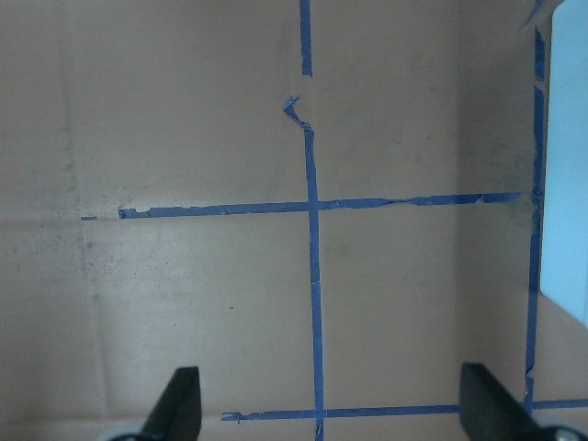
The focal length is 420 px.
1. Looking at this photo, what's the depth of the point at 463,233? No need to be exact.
approx. 18in
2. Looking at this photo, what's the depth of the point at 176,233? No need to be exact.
approx. 18in
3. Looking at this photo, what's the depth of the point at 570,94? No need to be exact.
approx. 16in
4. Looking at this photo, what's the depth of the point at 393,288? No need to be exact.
approx. 18in
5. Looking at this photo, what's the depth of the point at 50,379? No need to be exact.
approx. 19in
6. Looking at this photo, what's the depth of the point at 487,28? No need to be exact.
approx. 17in
